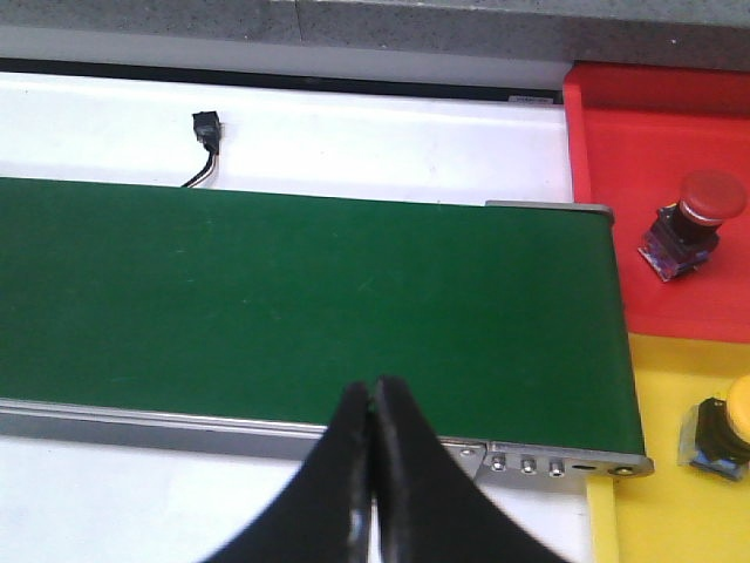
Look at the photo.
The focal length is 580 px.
In the pointing direction, the distance still to close between the jaws and the red button at pixel [715, 194] is 10in.
Horizontally, the yellow button at pixel [738, 398] is offset from the gripper to the right.
The lateral and vertical move bringing the gripper in line with the yellow tray at pixel [681, 515] is 7in to the right and 7in down.
To line up with the red button at pixel [715, 194], the gripper must shift right.
The along-axis distance from the fingertips to the yellow tray at pixel [681, 515] works out to 6in.
